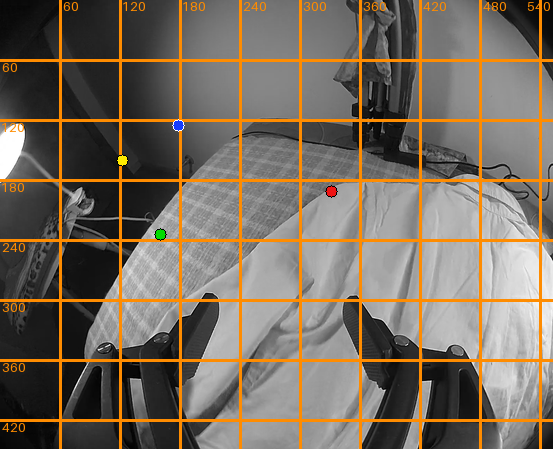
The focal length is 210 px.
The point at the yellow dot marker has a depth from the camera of 1.09 m.
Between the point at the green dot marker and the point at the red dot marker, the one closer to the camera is the point at the red dot marker.
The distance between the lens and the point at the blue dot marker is 0.64 m.
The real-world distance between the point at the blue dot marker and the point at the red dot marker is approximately 0.69 m.
